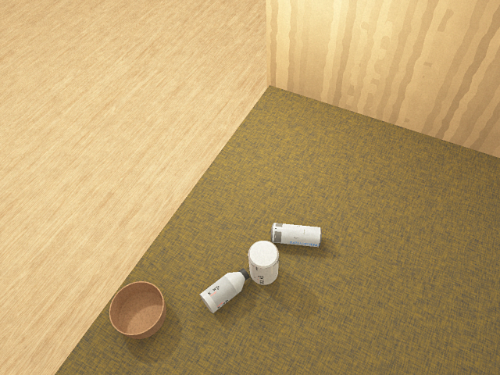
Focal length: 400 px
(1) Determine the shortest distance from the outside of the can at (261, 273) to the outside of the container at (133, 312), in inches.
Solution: 9 inches.
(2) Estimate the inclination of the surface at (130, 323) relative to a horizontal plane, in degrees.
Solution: 0°.
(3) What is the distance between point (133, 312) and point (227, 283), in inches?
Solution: 10 inches.
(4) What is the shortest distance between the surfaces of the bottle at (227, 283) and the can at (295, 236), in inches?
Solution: 4 inches.
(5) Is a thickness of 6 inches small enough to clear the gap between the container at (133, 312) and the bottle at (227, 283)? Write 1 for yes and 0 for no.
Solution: 0
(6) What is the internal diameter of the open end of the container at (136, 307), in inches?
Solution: 5 inches.
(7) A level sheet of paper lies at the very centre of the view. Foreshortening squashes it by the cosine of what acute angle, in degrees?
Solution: 36°.
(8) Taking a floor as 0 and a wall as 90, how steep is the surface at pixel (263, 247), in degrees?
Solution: 0°.
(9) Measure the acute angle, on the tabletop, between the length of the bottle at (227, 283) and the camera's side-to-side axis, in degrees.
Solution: 39°.
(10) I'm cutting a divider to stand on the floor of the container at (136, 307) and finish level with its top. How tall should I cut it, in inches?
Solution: 2 inches.
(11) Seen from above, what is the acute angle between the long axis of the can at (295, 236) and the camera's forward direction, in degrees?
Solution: 79°.
